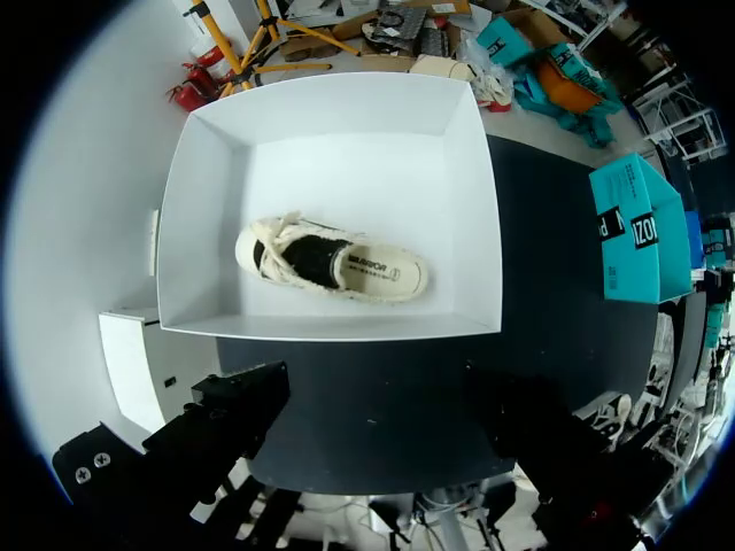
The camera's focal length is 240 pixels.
> From where this photo was taken, how far away is the point at <410, 295>? (Unit: centimeters) Round it.
~31 cm
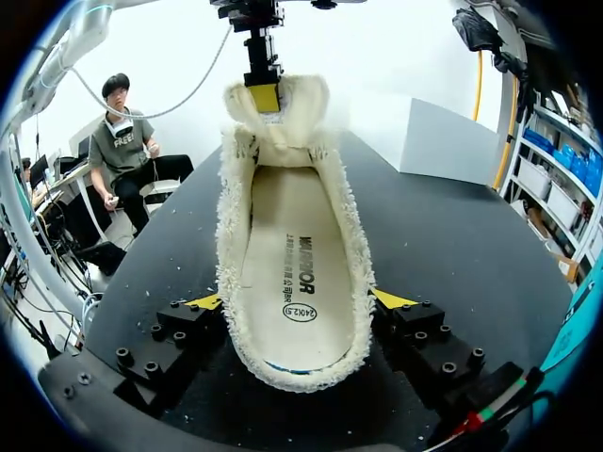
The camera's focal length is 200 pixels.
> From where this photo was taken, how far away is the point at <227, 356>? (Unit: centimeters) Round it.
~9 cm
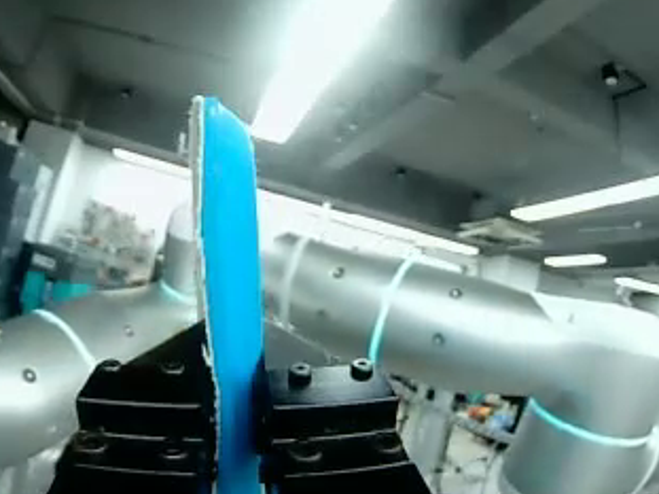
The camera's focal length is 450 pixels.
> From where this photo was taken, how far away is the point at <433, 94>? (Unit: centimeters) Round it.
~271 cm
